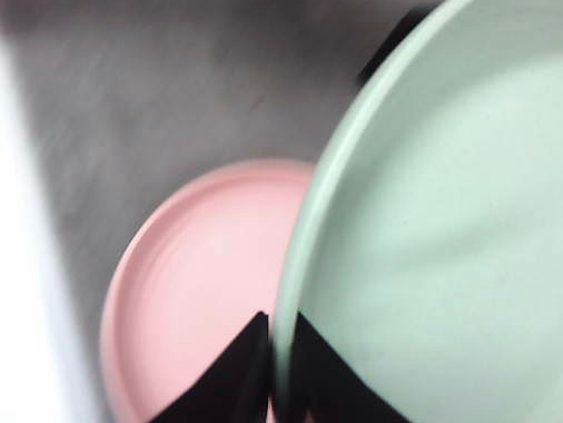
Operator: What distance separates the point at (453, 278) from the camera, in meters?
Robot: Approx. 0.158 m.
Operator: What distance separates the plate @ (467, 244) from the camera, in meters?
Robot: Approx. 0.156 m.
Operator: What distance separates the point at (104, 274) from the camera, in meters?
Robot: Approx. 0.292 m.
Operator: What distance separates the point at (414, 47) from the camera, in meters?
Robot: Approx. 0.108 m.
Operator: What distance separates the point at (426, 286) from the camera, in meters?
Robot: Approx. 0.153 m.
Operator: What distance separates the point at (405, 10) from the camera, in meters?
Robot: Approx. 0.452 m.
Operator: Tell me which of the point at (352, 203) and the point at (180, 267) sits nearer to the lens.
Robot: The point at (352, 203).
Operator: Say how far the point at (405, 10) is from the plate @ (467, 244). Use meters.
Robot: Approx. 0.356 m.
